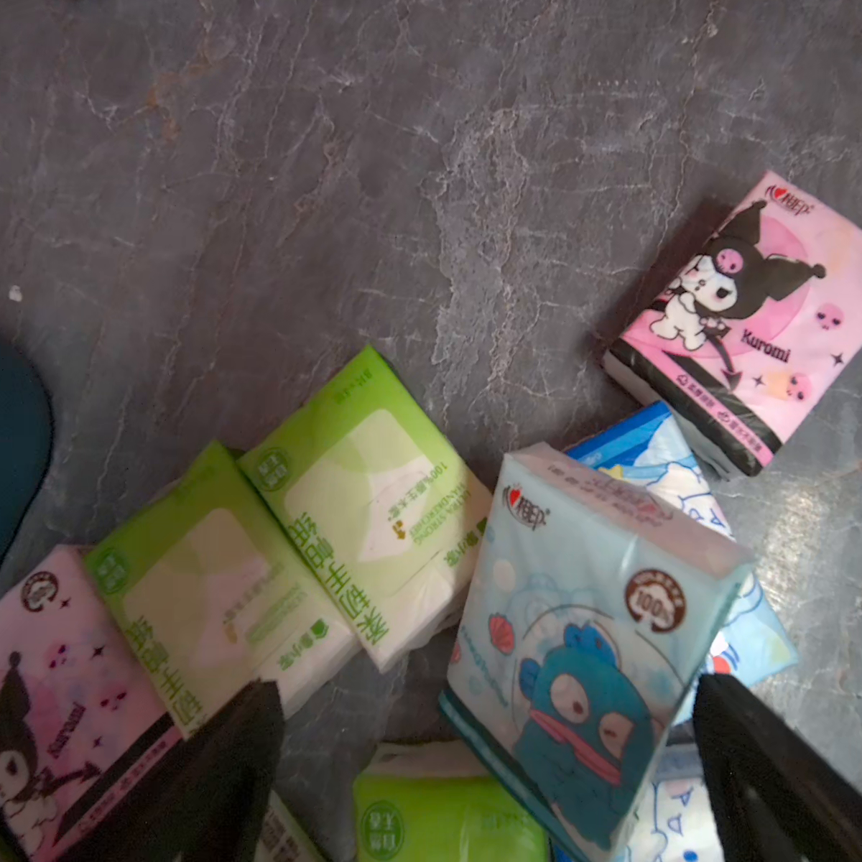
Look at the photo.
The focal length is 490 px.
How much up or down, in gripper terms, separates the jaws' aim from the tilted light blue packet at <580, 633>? up by 0.7 cm
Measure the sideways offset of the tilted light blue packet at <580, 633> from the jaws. right by 1.9 cm
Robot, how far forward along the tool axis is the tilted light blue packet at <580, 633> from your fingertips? 0.9 cm
